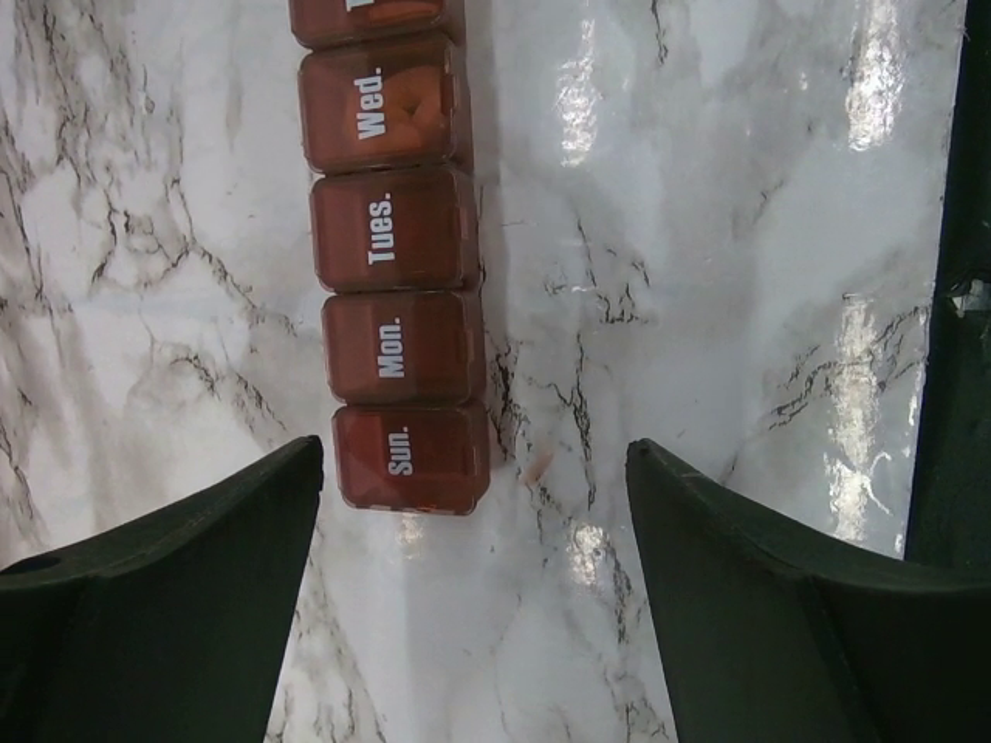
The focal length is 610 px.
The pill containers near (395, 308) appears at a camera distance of 14.7 centimetres.
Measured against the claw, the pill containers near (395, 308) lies left.
